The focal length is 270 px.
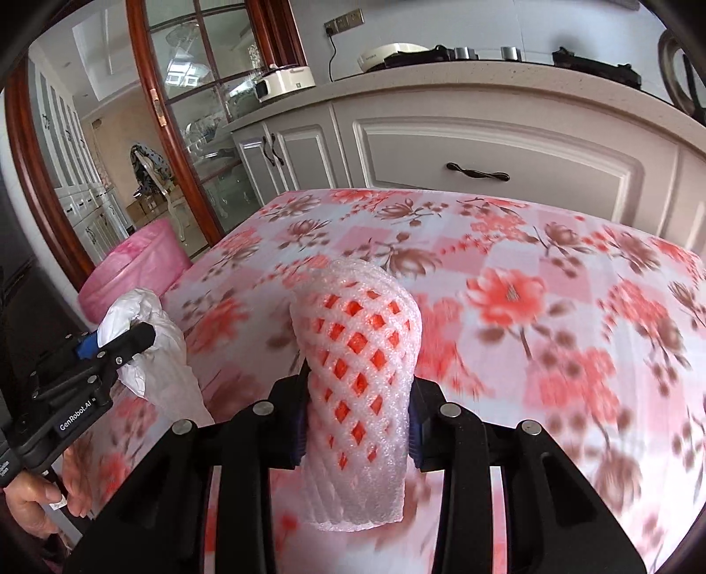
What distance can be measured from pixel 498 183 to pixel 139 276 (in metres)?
0.612

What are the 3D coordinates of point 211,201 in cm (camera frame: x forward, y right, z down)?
(127.0, -78.0, -48.6)

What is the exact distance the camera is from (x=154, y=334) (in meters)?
0.152

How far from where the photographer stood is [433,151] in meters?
0.476

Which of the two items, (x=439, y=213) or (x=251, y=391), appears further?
(x=439, y=213)

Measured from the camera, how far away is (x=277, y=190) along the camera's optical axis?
105.6 cm

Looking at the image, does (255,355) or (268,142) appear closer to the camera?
(255,355)

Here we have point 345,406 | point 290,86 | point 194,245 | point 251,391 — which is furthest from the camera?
point 194,245

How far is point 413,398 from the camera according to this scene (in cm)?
8.8

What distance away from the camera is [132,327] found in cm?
14.5

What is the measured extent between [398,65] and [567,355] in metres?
0.774

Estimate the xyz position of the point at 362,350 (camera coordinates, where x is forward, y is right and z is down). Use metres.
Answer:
(0.095, 0.003, 0.021)

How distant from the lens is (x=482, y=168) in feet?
1.391

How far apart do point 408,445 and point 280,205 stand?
18.67 inches

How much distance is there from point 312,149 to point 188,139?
2.797ft

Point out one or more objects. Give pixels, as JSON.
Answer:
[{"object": "white foam fruit net", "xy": [360, 349]}]

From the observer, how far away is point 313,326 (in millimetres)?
104

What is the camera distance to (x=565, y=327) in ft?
0.547
